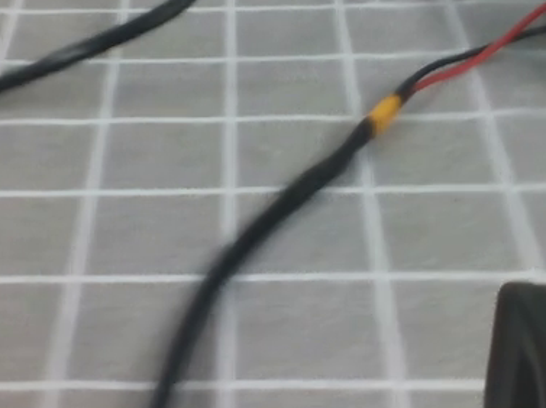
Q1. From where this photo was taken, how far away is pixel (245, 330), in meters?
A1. Its depth is about 0.256 meters.

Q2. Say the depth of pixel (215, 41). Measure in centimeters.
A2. Pixel (215, 41) sits about 35.4 centimeters away.

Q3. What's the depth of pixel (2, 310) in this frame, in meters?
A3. 0.257 meters.

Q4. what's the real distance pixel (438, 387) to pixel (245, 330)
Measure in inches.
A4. ~2.2 inches

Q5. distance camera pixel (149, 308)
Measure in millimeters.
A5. I'd say 256 millimeters.

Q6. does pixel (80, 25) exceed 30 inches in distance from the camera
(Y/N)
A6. N

